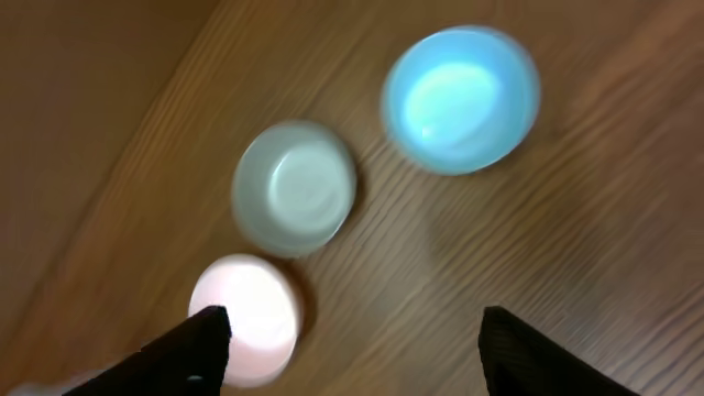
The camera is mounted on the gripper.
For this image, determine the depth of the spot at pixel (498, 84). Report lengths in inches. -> 12.7 inches from the camera.
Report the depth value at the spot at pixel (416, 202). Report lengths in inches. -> It's about 13.6 inches away.
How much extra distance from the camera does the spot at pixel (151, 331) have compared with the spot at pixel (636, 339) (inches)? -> Depth difference is 5.4 inches.
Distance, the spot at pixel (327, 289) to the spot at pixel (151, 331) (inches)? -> Best guess: 9.4 inches.
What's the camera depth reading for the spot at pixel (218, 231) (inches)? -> The camera is 16.0 inches from the spot at pixel (218, 231).
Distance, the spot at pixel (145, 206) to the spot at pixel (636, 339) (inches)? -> That's roughly 20.5 inches.
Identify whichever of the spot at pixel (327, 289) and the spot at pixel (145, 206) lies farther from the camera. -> The spot at pixel (145, 206) is the more distant one.
